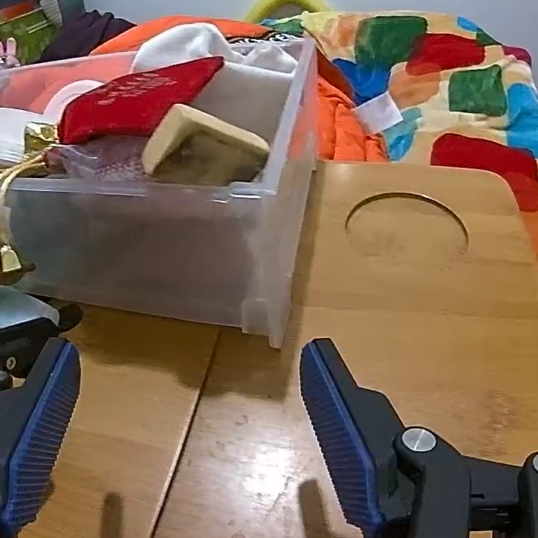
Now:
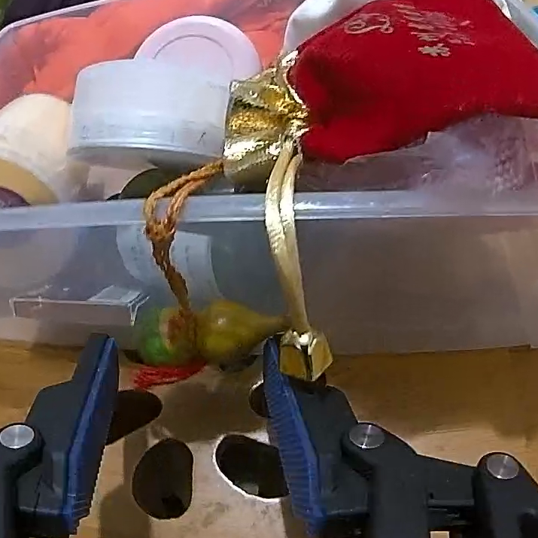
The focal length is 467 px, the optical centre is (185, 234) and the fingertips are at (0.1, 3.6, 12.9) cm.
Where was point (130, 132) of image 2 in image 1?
[3, 150]
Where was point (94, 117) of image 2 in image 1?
out of view
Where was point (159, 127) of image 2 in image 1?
[17, 149]
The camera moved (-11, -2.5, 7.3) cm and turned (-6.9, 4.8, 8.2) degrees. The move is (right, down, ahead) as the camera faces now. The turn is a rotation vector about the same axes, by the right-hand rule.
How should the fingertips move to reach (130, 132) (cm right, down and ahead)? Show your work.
Match in image 1: (3, 150)
Lens distortion: too large to triangulate
Estimated depth ≈ 14.1 cm
Right of the camera = (x − centre x) × depth / focal length = (130 − 185) × 14.1 / 467 = -1.7 cm
Down from the camera = (y − centre y) × depth / focal length = (132 − 234) × 14.1 / 467 = -3.1 cm
From the fingertips = (right, down, depth) − fingertips = (-1.7, -3.1, 14.1) − (0.1, 3.6, 12.9) = (-1.8, -6.7, 1.2) cm
If I closed now, would that point be between the fingertips? no
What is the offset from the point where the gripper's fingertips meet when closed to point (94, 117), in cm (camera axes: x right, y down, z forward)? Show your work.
Match in image 1: out of view, so can't triangulate
Estimated depth ≈ 14.6 cm
Right of the camera ≈ -2.9 cm
Down from the camera ≈ -3.8 cm
From the fingertips = (right, down, depth) − fingertips = (-2.9, -3.8, 14.6) − (0.1, 3.6, 12.9) = (-3.0, -7.4, 1.7) cm
If I closed now, would that point be between the fingertips? no
